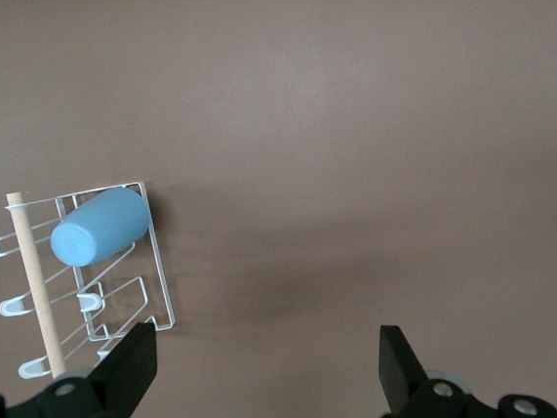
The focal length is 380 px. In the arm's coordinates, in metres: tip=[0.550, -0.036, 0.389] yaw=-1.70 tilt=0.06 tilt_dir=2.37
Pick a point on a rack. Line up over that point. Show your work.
Rack: at (161, 271)
Spot straight below the gripper: (296, 193)
Offset right in the image ≈ -0.206 m
Offset up in the image ≈ -0.114 m
Image right, in the arm's axes = (cos(yaw), sin(yaw)) = (cos(-1.70), sin(-1.70)) = (-0.129, -0.992)
Image up, in the arm's axes = (-sin(yaw), cos(yaw)) = (0.992, -0.129)
Move = offset right · image right + offset up · image up = -0.206 · (-0.129, -0.992) + (-0.114) · (0.992, -0.129) = (-0.087, 0.219) m
Target = tip + move = (0.550, -0.036) + (-0.087, 0.219) = (0.463, 0.183) m
Length of the move = √((-0.087)² + 0.219²) = 0.236 m
Lined up before moving (within 0.02 m)? 0.236 ≥ 0.02, so no
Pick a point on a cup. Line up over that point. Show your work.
Cup: at (99, 227)
Spot straight below the gripper: (296, 193)
Offset right in the image ≈ -0.217 m
Offset up in the image ≈ -0.012 m
Image right, in the arm's axes = (cos(yaw), sin(yaw)) = (cos(-1.70), sin(-1.70)) = (-0.129, -0.992)
Image up, in the arm's axes = (-sin(yaw), cos(yaw)) = (0.992, -0.129)
Move = offset right · image right + offset up · image up = -0.217 · (-0.129, -0.992) + (-0.012) · (0.992, -0.129) = (0.016, 0.217) m
Target = tip + move = (0.550, -0.036) + (0.016, 0.217) = (0.566, 0.181) m
Length of the move = √(0.016² + 0.217²) = 0.218 m
Lined up before moving (within 0.02 m)? 0.218 ≥ 0.02, so no
